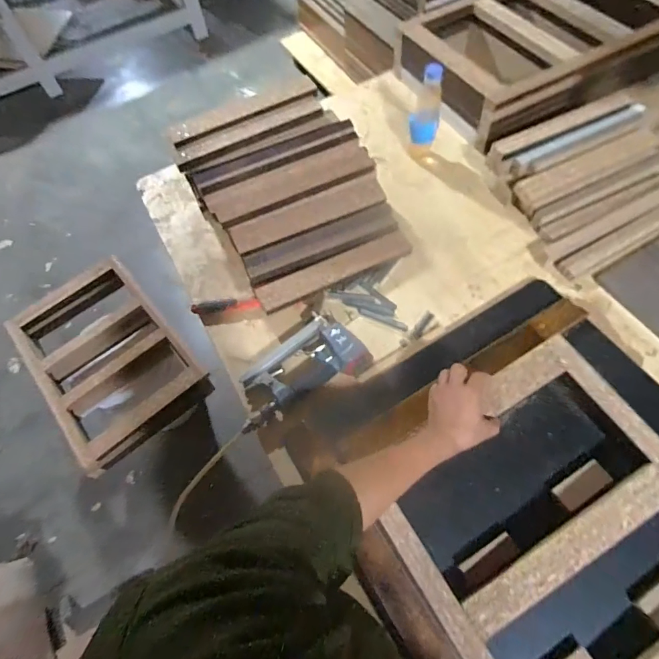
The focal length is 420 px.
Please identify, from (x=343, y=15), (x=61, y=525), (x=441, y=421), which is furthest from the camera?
(x=343, y=15)

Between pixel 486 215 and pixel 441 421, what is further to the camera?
pixel 486 215

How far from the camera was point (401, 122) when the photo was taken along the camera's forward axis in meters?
1.03

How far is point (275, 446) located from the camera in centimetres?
69.8

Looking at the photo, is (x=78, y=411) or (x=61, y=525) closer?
(x=78, y=411)

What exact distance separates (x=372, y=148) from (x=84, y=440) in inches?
41.04

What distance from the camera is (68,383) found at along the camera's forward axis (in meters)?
1.26

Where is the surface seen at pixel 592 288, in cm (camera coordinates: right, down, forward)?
(48.8, -7.6, 78.6)

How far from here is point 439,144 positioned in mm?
989

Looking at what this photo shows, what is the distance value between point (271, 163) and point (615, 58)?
790mm

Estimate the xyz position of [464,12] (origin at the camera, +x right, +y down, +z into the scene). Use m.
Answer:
(0.342, -0.804, 1.074)

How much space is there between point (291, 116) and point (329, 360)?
1.641 ft

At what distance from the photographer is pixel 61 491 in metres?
1.48

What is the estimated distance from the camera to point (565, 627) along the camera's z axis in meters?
0.54

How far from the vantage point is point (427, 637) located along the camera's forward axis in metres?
0.53

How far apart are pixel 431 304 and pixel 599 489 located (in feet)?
1.26

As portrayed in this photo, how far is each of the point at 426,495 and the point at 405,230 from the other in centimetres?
51.2

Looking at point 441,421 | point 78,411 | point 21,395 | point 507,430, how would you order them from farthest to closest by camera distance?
point 21,395, point 78,411, point 507,430, point 441,421

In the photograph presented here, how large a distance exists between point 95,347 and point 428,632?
117.1 cm

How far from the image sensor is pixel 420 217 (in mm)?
890

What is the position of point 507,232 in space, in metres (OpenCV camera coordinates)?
(0.358, -0.195, 0.853)

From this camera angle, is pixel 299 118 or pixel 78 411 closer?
pixel 299 118

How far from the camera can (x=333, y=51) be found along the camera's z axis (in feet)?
7.47
